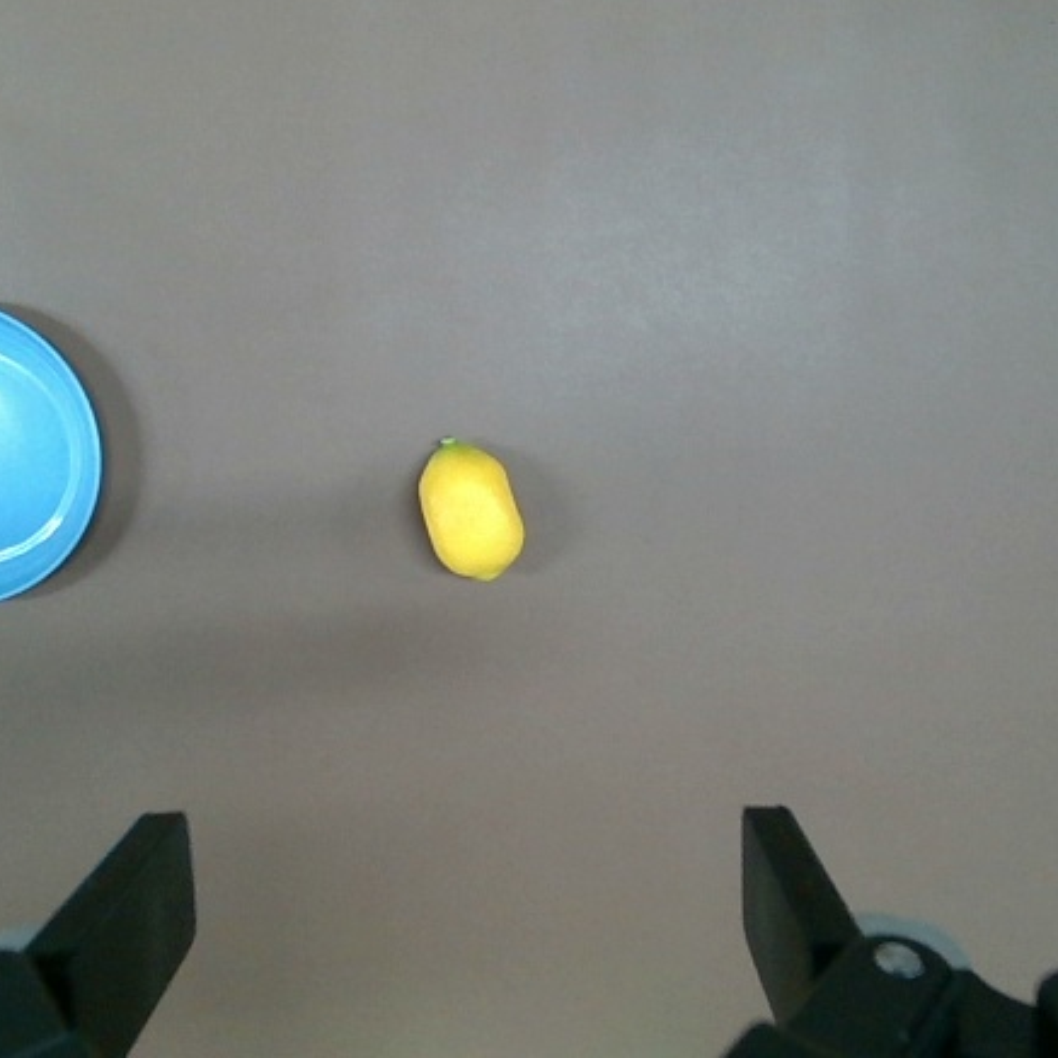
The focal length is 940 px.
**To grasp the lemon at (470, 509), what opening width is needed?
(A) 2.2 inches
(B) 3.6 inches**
(A) 2.2 inches

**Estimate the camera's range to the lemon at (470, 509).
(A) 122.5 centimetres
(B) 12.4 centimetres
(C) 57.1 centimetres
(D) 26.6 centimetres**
(C) 57.1 centimetres

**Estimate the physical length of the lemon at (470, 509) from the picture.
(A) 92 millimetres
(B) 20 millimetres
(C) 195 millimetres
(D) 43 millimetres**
(A) 92 millimetres

